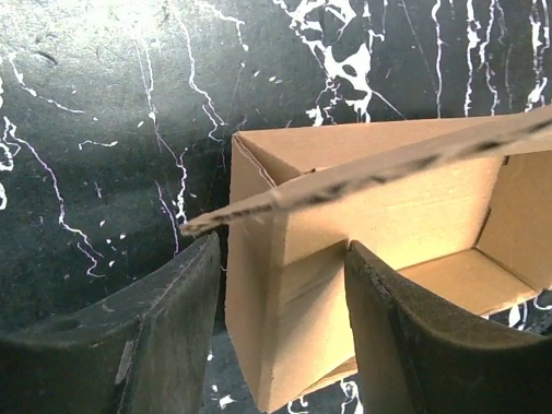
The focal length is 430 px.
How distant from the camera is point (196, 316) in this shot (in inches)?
4.38

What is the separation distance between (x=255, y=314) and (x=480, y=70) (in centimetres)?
20.4

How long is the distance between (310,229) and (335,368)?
71mm

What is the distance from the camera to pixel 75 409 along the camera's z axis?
0.184 ft

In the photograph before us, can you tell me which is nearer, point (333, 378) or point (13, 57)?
point (13, 57)

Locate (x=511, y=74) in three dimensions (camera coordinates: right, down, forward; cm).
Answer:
(15.1, -8.5, 26.8)

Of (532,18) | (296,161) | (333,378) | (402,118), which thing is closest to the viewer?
(296,161)

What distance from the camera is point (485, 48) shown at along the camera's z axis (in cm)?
25.0

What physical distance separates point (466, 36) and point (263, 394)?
8.55 inches

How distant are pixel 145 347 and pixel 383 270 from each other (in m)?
0.062

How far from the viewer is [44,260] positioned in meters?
0.155

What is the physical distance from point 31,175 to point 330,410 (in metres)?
0.205

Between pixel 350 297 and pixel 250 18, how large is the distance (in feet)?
0.385

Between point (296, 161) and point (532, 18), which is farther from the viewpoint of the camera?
point (532, 18)

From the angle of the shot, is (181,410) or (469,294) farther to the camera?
(469,294)

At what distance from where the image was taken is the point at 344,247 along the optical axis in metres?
0.146

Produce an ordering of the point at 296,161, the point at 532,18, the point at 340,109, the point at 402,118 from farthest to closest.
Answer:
the point at 532,18 > the point at 402,118 > the point at 340,109 > the point at 296,161

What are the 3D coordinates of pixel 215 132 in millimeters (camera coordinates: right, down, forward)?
(-25, -31, 176)

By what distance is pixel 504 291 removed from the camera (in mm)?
235

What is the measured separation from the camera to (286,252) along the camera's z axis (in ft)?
0.428

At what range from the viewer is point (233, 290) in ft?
0.552

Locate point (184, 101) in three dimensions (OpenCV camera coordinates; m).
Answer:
(-0.036, -0.041, 0.166)

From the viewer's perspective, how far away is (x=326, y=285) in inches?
5.81
